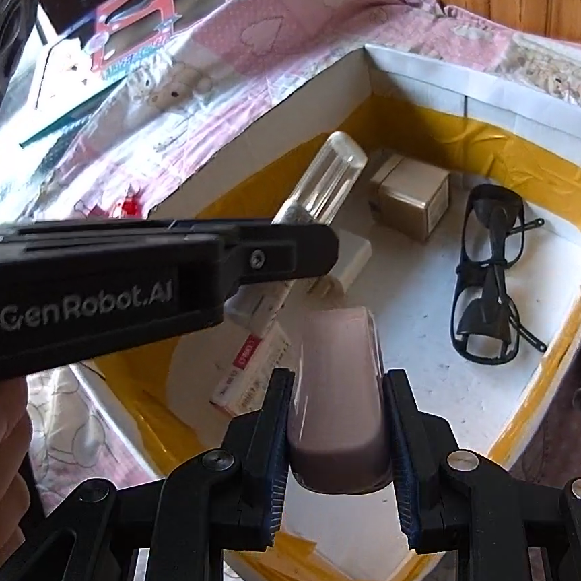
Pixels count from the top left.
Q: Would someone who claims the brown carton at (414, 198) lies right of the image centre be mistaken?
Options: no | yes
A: no
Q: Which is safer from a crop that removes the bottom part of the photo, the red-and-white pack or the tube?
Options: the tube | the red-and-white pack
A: the tube
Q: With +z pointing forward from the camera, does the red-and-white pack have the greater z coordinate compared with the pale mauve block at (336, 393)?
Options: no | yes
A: yes
